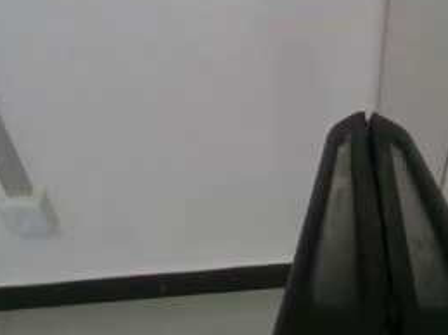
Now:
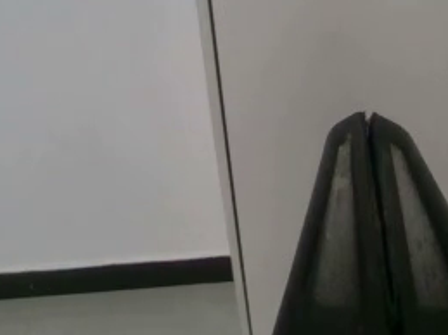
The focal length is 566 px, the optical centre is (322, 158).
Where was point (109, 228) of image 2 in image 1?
[246, 233]
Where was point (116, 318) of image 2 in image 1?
[246, 317]
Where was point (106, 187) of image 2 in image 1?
[251, 195]
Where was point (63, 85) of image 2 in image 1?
[231, 103]
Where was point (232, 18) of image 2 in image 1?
out of view
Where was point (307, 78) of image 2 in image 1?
out of view
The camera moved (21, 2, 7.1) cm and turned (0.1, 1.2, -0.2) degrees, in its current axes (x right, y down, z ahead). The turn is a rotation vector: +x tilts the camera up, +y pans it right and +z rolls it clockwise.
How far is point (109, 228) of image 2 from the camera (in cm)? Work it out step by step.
In image 1: (246, 233)
Lens distortion: small
Corrected for the turn = (246, 233) rotated by (-0.1, -1.2, 0.2) degrees = (234, 234)
Disparity in x = 234 - 109 = 125 px
Pixels from centre = 234 - 322 = -88 px
Depth = (focal length * move right - pixels from centre * move ahead) / disparity = (566 * 21 - (-88) * 7.1) / 125 = (11886 - (-624.8)) / 125 = 12510.8 / 125 = 100.1 cm
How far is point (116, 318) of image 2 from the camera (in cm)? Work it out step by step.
In image 1: (246, 317)
Lens distortion: small
Corrected for the turn = (246, 317) rotated by (-0.1, -1.2, 0.2) degrees = (233, 318)
Disparity in x = 233 - 116 = 117 px
Pixels from centre = 233 - 322 = -89 px
Depth = (focal length * move right - pixels from centre * move ahead) / disparity = (566 * 21 - (-89) * 7.1) / 117 = (11886 - (-631.9)) / 117 = 12517.9 / 117 = 107.0 cm
